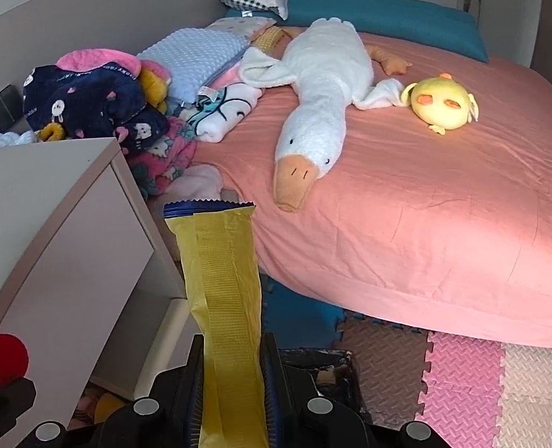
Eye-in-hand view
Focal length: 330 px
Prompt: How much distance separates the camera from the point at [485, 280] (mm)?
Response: around 655 mm

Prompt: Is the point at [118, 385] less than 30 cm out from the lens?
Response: no

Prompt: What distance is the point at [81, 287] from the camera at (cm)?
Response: around 28.1 cm

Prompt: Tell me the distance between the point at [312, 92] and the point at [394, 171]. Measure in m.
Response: around 0.267 m

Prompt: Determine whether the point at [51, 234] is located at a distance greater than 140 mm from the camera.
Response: yes

